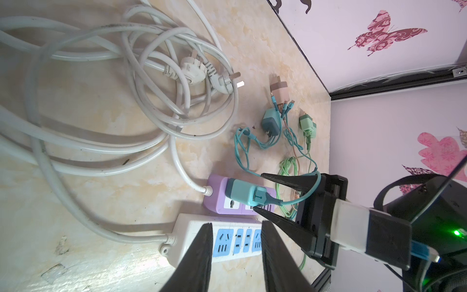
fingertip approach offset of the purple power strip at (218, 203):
0.105 meters
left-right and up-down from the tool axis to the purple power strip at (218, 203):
0.023 meters to the left, 0.089 meters down
